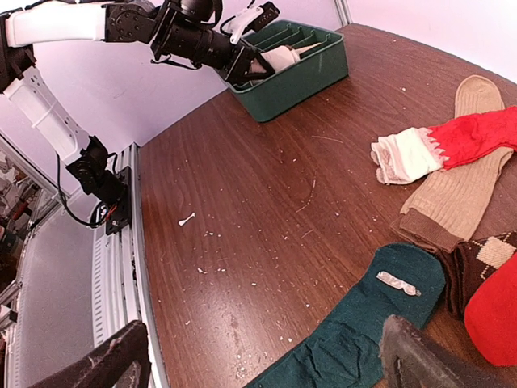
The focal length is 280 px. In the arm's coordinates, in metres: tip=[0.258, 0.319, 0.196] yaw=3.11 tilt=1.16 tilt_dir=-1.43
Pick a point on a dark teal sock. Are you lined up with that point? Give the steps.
Dark teal sock: at (338, 357)
Spot straight below the gripper: (335, 365)
Offset right in the picture ~ 0.003 m
Offset up in the picture ~ 0.008 m
Picture right, in the arm's axes = (cos(yaw), sin(yaw)) = (cos(3.11), sin(3.11)) = (-1.000, 0.032)
Picture up, in the arm's axes = (-sin(yaw), cos(yaw)) = (-0.032, -1.000)
Move = offset right * picture right + offset up * picture up = 0.003 * (-1.000, 0.032) + 0.008 * (-0.032, -1.000) = (-0.003, -0.008) m
Goal = tip + move = (0.258, 0.319) + (-0.003, -0.008) = (0.255, 0.311) m
Distance to move = sqrt((-0.003)**2 + (-0.008)**2) = 0.009 m
Lined up (within 0.02 m)? 0.009 < 0.02, so yes
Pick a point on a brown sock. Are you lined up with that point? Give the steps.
Brown sock: at (453, 197)
Spot straight below the gripper: (335, 365)
Offset right in the picture ~ 0.164 m
Offset up in the picture ~ 0.145 m
Picture right, in the arm's axes = (cos(yaw), sin(yaw)) = (cos(3.11), sin(3.11)) = (-1.000, 0.032)
Picture up, in the arm's axes = (-sin(yaw), cos(yaw)) = (-0.032, -1.000)
Move = offset right * picture right + offset up * picture up = 0.164 * (-1.000, 0.032) + 0.145 * (-0.032, -1.000) = (-0.169, -0.140) m
Goal = tip + move = (0.258, 0.319) + (-0.169, -0.140) = (0.089, 0.179) m
Distance to move = sqrt((-0.169)**2 + (-0.140)**2) = 0.219 m
Lined up (within 0.02 m)? 0.219 >= 0.02, so no
